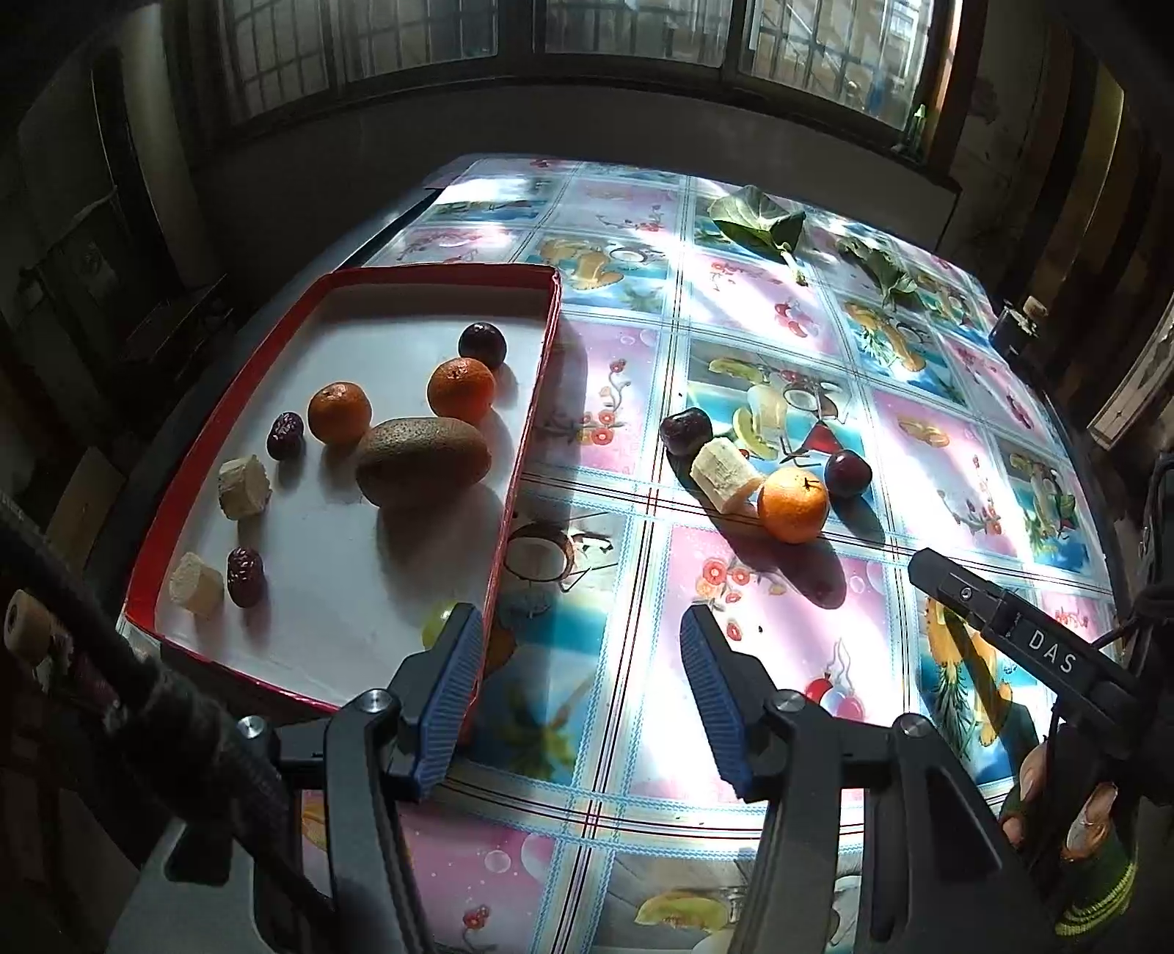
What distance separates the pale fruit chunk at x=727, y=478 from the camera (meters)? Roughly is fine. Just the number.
0.20
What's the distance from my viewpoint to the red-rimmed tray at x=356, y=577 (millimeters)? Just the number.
186
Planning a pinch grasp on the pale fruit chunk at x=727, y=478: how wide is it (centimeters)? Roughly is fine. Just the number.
3
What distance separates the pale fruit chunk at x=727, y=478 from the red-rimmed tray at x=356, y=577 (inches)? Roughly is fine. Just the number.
7
